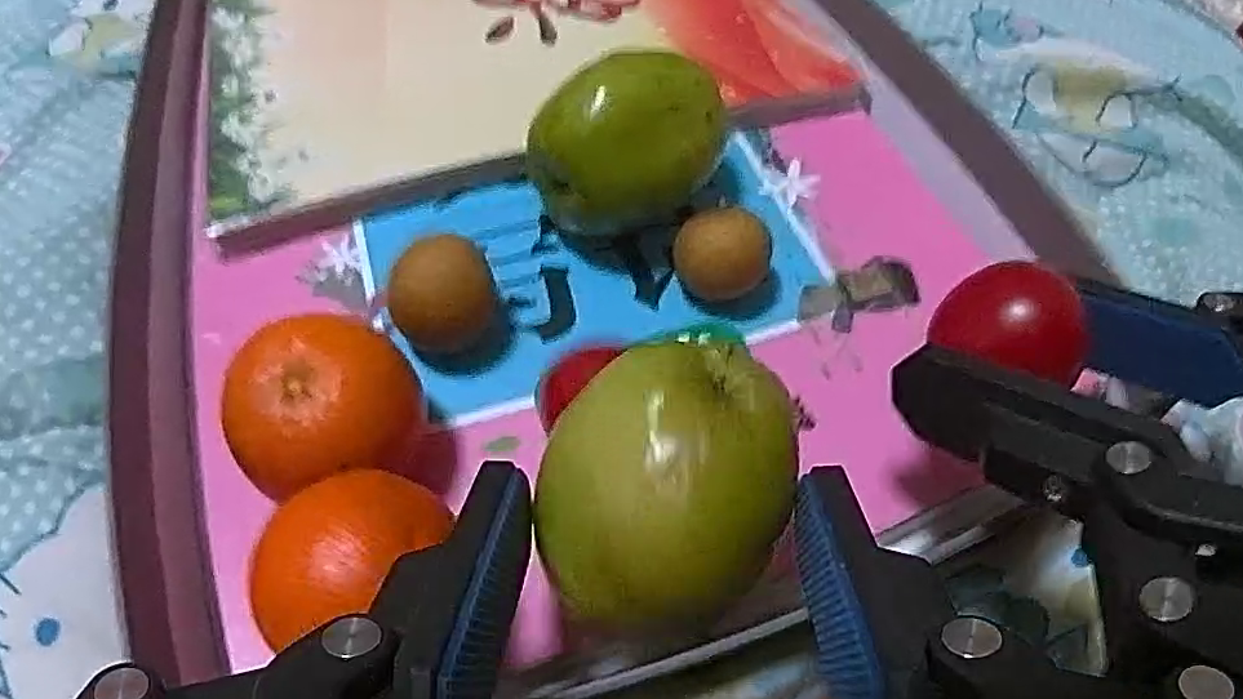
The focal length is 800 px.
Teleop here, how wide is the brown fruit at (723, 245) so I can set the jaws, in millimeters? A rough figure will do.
23 millimetres

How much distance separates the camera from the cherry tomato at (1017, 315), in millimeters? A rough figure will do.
133 millimetres

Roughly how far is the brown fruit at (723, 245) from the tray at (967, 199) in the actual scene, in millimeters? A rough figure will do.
85 millimetres

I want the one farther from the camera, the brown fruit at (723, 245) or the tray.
the tray

